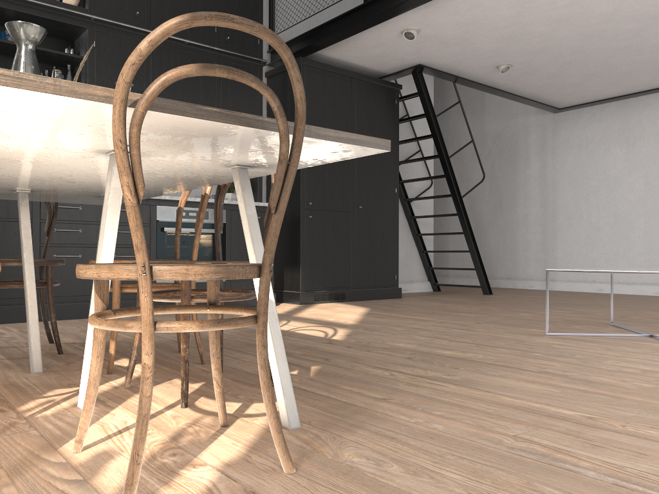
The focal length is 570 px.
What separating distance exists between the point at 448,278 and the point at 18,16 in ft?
22.8

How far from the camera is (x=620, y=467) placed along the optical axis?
1.27m

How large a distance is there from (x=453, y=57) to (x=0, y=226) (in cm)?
432

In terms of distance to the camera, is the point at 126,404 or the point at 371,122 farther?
the point at 371,122

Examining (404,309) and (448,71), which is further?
(448,71)

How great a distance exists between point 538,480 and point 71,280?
3763mm

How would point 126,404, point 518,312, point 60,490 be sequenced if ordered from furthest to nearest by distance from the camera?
point 518,312
point 126,404
point 60,490

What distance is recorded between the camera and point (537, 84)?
661cm

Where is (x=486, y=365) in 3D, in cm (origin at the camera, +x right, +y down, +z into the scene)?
(68, 49, 247)

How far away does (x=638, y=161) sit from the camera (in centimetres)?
705

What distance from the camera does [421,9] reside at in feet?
15.1

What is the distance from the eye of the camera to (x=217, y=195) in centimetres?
230

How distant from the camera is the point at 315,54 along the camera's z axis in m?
5.64

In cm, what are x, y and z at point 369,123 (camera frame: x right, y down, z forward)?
(43, -136, 605)

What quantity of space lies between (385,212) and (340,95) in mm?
1328

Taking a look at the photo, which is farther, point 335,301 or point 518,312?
point 335,301

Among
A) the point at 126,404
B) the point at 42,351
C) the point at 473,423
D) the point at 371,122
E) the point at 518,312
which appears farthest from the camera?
the point at 371,122

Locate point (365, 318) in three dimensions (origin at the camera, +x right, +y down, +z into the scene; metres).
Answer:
(0.27, 0.50, 4.31)

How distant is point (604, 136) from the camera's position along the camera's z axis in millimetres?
7372

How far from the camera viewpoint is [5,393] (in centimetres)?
194

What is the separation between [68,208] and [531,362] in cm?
332

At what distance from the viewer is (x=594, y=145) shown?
24.5 feet

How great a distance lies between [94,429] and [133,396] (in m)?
0.36
